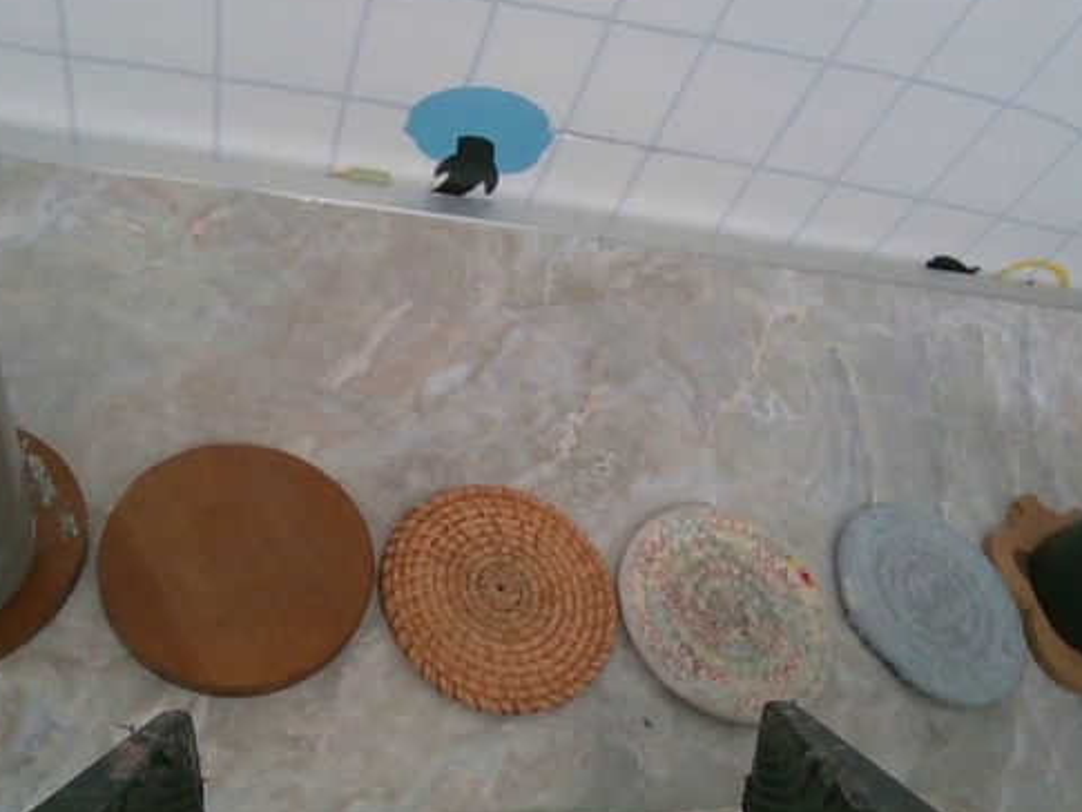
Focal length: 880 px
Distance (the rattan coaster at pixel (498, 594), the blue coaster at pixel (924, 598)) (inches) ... 9.0
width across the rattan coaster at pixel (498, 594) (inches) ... 4.1
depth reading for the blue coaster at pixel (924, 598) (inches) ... 17.4
